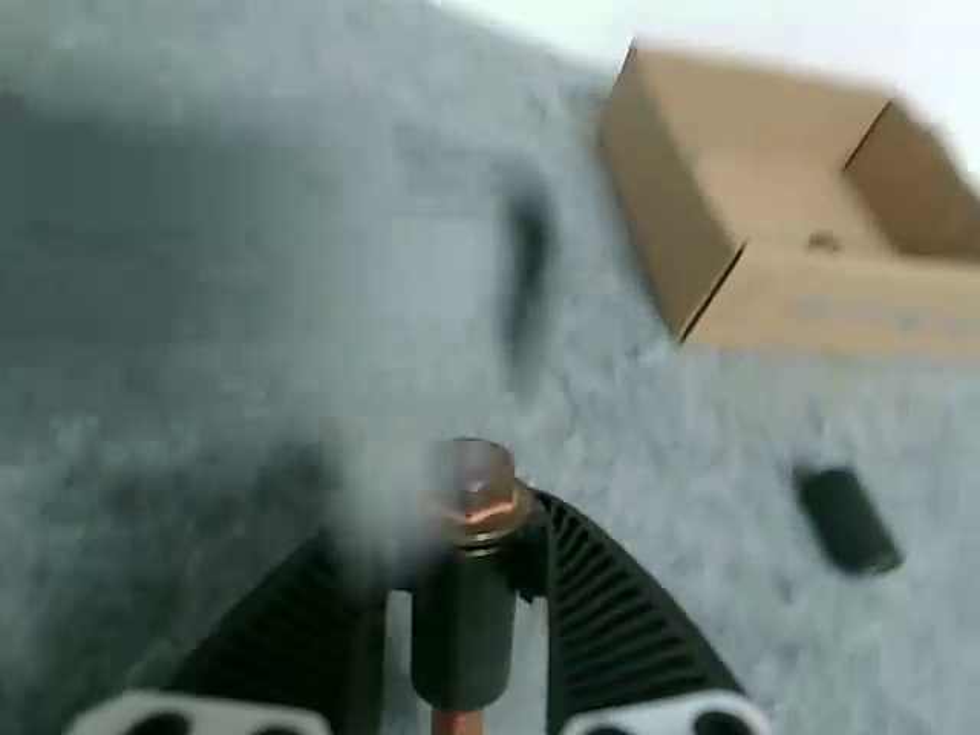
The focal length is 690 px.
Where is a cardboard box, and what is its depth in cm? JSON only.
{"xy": [827, 314], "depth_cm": 26.9}
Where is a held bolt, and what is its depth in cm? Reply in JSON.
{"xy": [466, 490], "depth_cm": 10.9}
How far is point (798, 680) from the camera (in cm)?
19.2
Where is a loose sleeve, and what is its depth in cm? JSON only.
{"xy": [849, 519], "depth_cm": 21.6}
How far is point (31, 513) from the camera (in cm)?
16.8
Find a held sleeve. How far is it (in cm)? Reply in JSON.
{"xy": [461, 611], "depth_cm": 11.1}
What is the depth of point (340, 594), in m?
0.094
